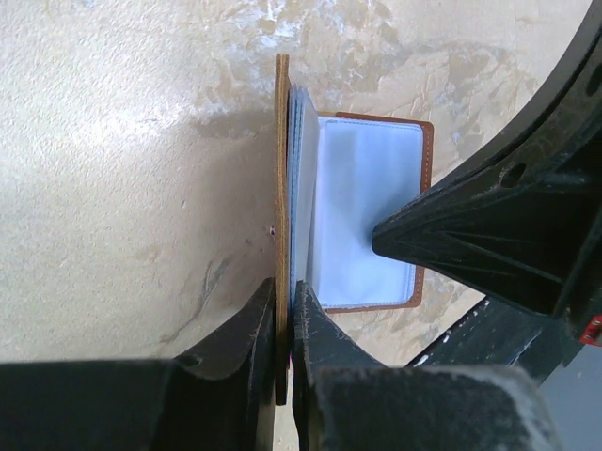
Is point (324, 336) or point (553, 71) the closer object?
point (324, 336)

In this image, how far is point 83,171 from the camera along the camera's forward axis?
0.14m

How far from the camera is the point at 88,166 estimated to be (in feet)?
0.45

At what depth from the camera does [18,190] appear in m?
0.13

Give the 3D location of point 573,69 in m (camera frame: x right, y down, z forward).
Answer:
(0.077, -0.046, 0.104)

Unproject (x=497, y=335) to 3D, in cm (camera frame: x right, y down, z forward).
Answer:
(14.7, 8.3, 28.0)

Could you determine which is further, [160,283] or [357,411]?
[160,283]

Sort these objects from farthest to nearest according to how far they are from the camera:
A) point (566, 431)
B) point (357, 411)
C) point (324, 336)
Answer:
point (566, 431) → point (324, 336) → point (357, 411)

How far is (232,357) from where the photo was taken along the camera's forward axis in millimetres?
75

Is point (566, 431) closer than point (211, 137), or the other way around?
point (211, 137)

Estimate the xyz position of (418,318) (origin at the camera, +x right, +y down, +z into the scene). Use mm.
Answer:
(73, 59, 240)

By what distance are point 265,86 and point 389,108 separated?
0.248 feet

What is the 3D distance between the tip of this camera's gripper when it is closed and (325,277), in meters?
0.04

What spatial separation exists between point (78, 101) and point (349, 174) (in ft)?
0.38

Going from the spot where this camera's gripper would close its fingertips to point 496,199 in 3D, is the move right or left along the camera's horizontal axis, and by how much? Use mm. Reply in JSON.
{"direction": "right", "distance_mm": 71}

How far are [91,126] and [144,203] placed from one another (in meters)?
0.03

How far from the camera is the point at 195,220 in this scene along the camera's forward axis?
0.16 m

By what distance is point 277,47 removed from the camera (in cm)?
16.9

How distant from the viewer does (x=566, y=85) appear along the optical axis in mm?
104

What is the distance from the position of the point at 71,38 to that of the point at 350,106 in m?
0.12

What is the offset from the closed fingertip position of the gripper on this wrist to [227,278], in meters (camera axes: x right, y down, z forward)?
(-0.029, -0.001, 0.022)

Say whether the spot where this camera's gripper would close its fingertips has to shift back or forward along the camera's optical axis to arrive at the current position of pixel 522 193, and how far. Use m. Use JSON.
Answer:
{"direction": "back", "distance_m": 0.035}

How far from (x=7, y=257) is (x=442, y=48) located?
0.793 ft

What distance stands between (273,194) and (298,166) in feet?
0.21

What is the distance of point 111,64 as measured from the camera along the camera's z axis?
0.14m

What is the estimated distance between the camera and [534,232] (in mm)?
127

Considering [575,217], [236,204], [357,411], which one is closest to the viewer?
[357,411]
